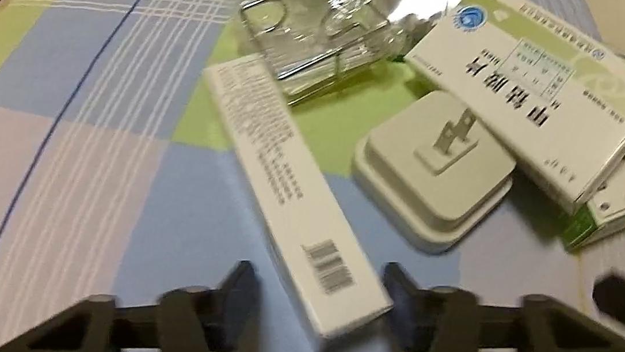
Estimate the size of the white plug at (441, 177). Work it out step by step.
Physical size: about 5.9 cm
Endpoints: (389, 119), (480, 220)
Apparent size = sqrt((480 - 389)^2 + (220 - 119)^2) = 136 px
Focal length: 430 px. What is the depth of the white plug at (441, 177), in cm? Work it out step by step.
Distance = focal length * physical size / apparent size = 430 * 5.9 / 136 = 18.7 cm
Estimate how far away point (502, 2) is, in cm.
20.6
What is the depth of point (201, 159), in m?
0.201
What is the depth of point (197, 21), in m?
0.251
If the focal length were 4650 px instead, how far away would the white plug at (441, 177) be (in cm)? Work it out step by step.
Distance = focal length * physical size / apparent size = 4650 * 5.9 / 136 = 201.7 cm
